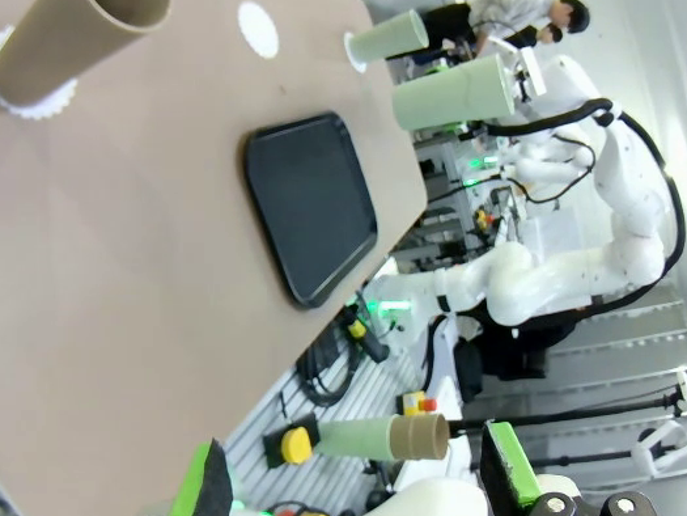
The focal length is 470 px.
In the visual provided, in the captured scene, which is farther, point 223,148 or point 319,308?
point 319,308

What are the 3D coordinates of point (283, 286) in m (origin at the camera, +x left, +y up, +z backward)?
(0.081, -0.038, -0.636)

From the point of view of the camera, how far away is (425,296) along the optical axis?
3.783ft

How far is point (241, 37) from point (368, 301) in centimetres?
70.8

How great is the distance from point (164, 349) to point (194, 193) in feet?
0.581

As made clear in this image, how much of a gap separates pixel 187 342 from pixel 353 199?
47.0 cm

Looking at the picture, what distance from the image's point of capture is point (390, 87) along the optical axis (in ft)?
3.875

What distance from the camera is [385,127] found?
1.091 meters

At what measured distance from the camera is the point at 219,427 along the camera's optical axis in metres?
0.482

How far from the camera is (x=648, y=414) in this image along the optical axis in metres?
3.147

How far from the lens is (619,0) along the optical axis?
13.829 feet

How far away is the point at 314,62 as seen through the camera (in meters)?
0.828

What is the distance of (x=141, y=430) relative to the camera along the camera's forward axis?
15.53 inches

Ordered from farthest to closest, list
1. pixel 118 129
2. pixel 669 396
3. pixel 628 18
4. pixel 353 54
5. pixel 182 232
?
pixel 628 18
pixel 353 54
pixel 669 396
pixel 182 232
pixel 118 129

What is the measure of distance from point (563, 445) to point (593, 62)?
4.071m

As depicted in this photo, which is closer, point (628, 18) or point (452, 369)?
point (452, 369)

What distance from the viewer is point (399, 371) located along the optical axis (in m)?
1.285

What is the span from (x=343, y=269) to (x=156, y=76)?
425 mm

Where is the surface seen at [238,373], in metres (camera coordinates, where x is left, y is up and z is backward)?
(0.119, -0.132, -0.525)

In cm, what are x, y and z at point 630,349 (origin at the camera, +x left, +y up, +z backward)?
(-282.6, -87.2, -404.8)

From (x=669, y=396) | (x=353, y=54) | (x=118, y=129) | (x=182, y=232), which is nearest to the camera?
(x=118, y=129)

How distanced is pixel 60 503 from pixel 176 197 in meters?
0.325

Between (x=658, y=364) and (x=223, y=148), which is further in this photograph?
(x=658, y=364)
